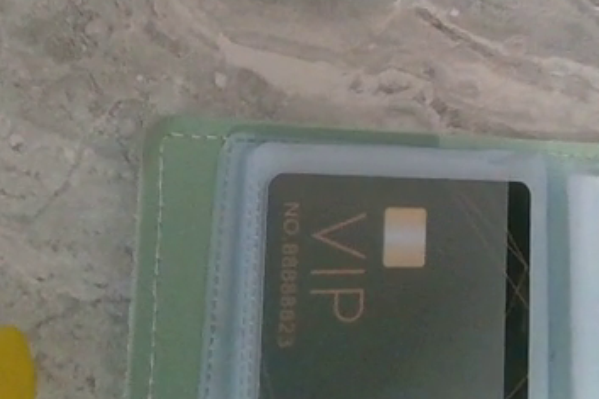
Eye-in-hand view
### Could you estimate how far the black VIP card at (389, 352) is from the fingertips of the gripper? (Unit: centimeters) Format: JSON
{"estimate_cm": 3.4}

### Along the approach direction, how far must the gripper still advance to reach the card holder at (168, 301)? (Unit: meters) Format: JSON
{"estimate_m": 0.026}

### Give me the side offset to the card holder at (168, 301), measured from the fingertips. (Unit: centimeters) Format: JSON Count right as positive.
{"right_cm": -3.6}

